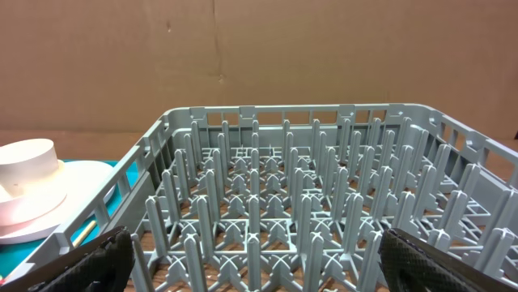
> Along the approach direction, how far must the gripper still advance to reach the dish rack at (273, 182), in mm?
About 278 mm, forward only.
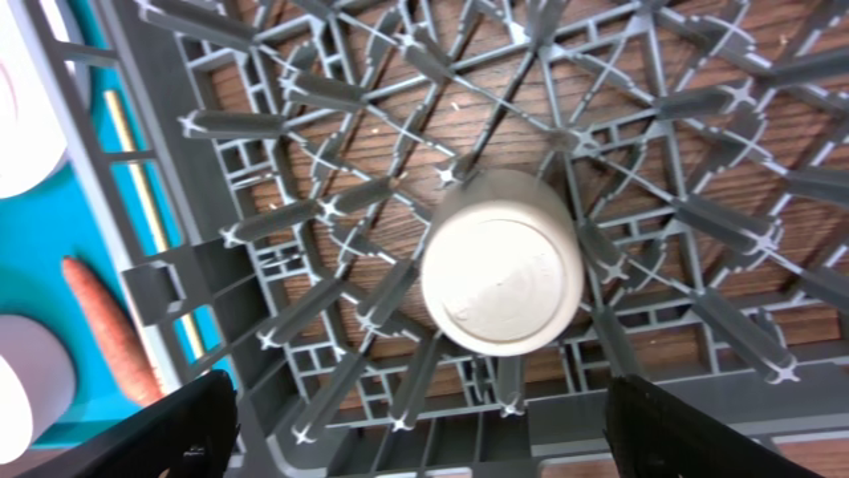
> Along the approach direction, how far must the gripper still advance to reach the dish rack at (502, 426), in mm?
About 116 mm, forward only.
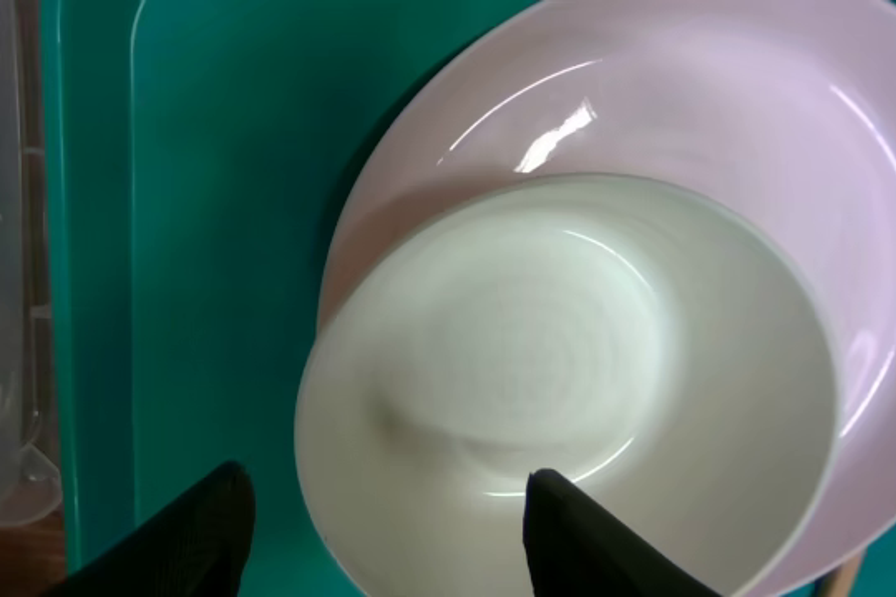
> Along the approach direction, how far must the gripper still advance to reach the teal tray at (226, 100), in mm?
About 86 mm, forward only.
